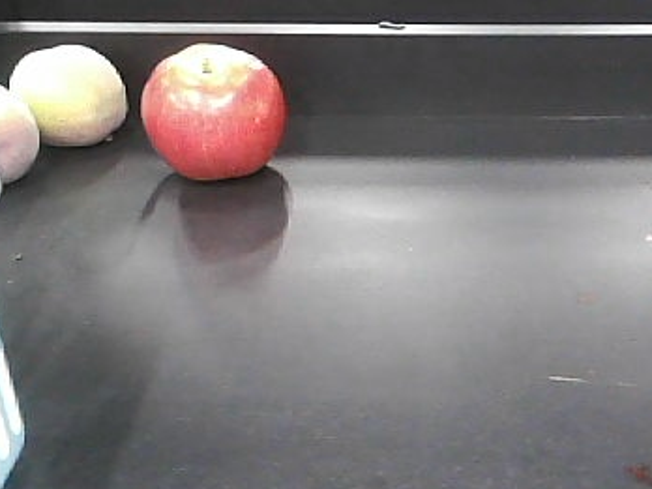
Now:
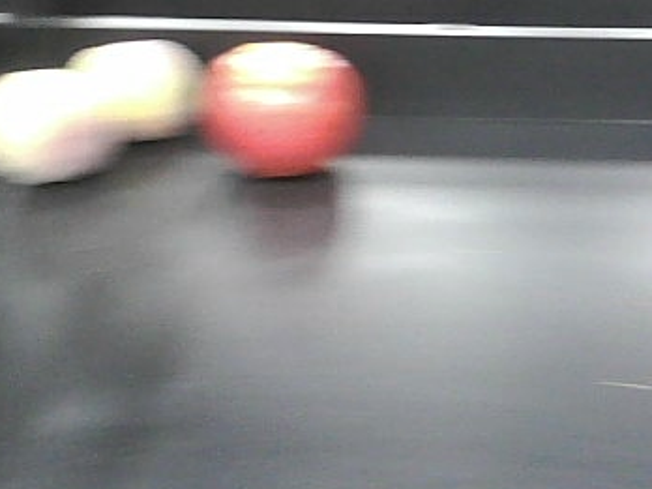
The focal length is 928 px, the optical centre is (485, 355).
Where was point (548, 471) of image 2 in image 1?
[484, 465]
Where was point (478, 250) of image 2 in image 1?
[419, 248]
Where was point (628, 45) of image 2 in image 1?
[565, 42]
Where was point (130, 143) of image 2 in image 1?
[60, 148]
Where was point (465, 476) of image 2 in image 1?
[402, 473]
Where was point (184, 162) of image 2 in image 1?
[123, 166]
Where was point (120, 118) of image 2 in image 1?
[49, 124]
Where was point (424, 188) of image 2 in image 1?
[365, 187]
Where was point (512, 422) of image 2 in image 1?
[450, 418]
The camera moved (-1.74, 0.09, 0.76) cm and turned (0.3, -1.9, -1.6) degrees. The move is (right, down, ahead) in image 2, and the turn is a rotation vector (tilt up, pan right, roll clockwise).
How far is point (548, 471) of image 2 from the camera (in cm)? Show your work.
In image 1: (484, 465)
Lens distortion: small
Without the rotation = (484, 465) rotated by (-0.3, 1.9, 1.6) degrees = (512, 470)
Shift in x = 512 - 548 = -36 px
Pixels from centre = 512 - 485 = 27 px
Depth = (focal length * move right - pixels from centre * move ahead) / shift = (928 * (-1.74) - 27 * 0.76) / (-36) = (-1614.72 - 20.52) / (-36) = -1635.24 / (-36) = 45.4 cm
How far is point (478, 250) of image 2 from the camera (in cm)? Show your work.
In image 1: (419, 248)
Lens distortion: small
Without the rotation = (419, 248) rotated by (-0.3, 1.9, 1.6) degrees = (453, 252)
Shift in x = 453 - 478 = -25 px
Pixels from centre = 453 - 485 = -32 px
Depth = (focal length * move right - pixels from centre * move ahead) / shift = (928 * (-1.74) - (-32) * 0.76) / (-25) = (-1614.72 - (-24.32)) / (-25) = -1590.4 / (-25) = 63.6 cm
